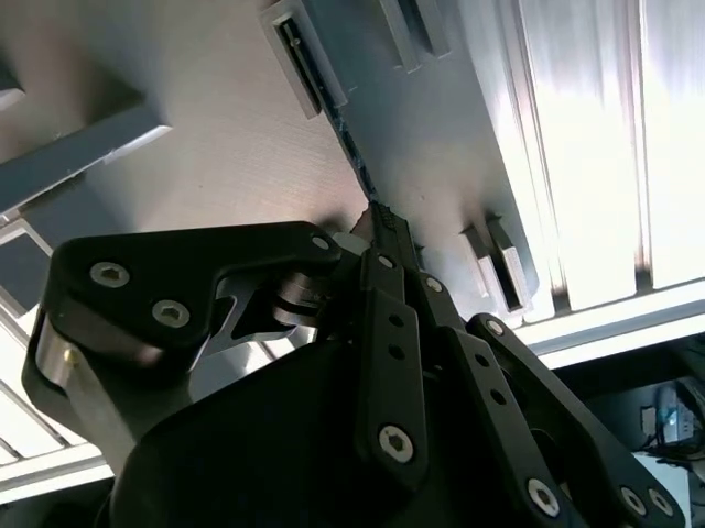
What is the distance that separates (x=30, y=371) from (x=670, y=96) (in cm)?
22.1

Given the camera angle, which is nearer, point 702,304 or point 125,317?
point 125,317

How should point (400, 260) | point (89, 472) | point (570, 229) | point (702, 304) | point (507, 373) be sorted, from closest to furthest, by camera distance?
point (507, 373), point (400, 260), point (570, 229), point (702, 304), point (89, 472)

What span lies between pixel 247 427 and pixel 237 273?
3.8 centimetres

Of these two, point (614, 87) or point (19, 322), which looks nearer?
point (614, 87)

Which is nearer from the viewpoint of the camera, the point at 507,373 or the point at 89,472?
the point at 507,373

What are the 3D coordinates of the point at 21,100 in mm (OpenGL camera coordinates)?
(-128, 62, -168)

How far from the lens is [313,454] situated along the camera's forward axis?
66 millimetres

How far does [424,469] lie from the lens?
6.4cm

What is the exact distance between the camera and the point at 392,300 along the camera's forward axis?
0.102m

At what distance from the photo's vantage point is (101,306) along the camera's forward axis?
0.071 metres

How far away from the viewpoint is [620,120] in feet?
0.562

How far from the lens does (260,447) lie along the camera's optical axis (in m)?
0.064

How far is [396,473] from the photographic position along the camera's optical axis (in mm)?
61

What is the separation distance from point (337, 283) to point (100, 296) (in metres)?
0.057

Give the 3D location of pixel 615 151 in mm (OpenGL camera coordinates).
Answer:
(108, 45, -178)

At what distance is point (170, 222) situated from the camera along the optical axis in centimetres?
19.2

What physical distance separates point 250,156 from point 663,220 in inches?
7.20

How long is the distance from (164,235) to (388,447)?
0.063 m

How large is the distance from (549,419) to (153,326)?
0.086m

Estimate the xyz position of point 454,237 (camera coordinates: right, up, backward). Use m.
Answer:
(0.046, 0.010, -0.194)

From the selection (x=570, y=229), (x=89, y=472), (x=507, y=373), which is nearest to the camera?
(x=507, y=373)

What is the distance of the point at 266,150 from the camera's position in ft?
0.576
